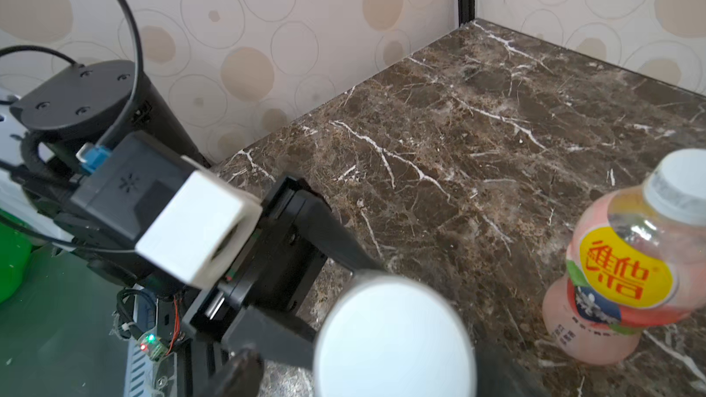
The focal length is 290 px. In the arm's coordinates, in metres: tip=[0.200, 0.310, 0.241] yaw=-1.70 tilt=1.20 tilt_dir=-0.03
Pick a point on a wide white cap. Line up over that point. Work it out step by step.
Wide white cap: at (394, 359)
Where the gripper would land: (371, 360)
Gap right in the picture ≈ 0.013 m
Gap up in the picture ≈ -0.007 m
Picture right, in the arm's axes = (cos(yaw), sin(yaw)) = (cos(-1.70), sin(-1.70)) = (-0.129, -0.992)
Picture up, in the arm's axes = (-sin(yaw), cos(yaw)) = (0.992, -0.129)
Move = gap right * picture right + gap up * picture up = 0.013 * (-0.129, -0.992) + (-0.007) * (0.992, -0.129) = (-0.009, -0.012) m
New position = tip + move = (0.200, 0.310) + (-0.009, -0.012) = (0.191, 0.298) m
Distance to move = sqrt((-0.009)^2 + (-0.012)^2) = 0.015 m
Lined up to begin with (within 0.02 m)? 0.015 < 0.02, so yes
